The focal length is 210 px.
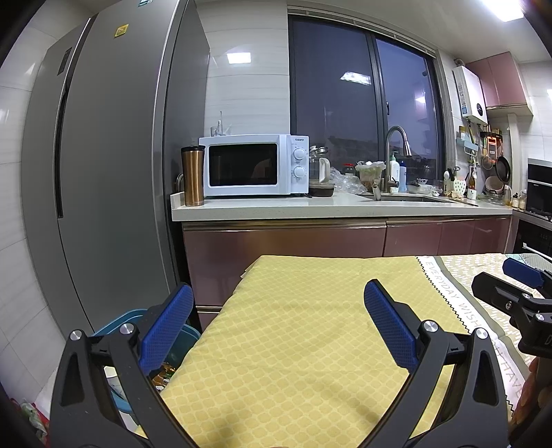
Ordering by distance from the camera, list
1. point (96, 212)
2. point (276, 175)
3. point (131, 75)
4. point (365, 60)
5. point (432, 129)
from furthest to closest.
1. point (432, 129)
2. point (365, 60)
3. point (276, 175)
4. point (96, 212)
5. point (131, 75)

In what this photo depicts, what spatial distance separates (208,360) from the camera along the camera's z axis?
0.612 ft

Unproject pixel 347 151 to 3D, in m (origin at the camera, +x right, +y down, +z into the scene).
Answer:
(0.472, -0.484, 1.340)

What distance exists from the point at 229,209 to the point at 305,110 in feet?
3.203

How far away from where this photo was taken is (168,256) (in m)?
0.618

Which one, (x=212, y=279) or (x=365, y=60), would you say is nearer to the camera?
(x=212, y=279)

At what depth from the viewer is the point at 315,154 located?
1.106 m

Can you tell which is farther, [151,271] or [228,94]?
[228,94]

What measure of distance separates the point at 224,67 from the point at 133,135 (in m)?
0.875

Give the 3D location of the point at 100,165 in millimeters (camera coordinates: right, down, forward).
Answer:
(-561, -182, 478)

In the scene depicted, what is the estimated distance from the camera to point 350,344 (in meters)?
0.214

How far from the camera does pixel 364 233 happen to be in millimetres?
714

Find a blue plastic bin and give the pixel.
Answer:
(115, 324)

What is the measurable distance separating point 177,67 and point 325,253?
34.67 inches

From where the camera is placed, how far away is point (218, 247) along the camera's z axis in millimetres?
676

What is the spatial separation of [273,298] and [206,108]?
3.777ft

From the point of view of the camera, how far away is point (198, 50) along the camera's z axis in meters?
0.742

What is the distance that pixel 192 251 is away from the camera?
0.671 m
